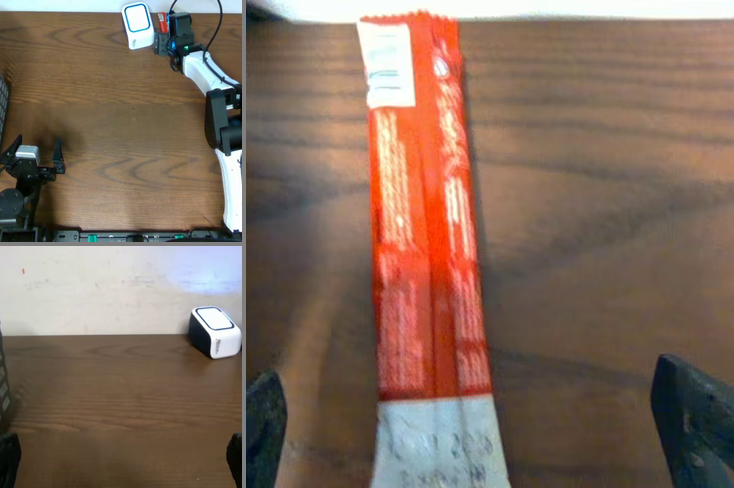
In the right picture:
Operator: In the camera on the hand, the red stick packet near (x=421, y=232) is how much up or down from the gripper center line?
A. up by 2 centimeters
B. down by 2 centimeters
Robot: A
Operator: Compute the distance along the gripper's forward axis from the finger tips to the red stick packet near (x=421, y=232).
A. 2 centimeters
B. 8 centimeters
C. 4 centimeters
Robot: C
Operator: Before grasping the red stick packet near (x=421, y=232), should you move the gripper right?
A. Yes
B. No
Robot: B
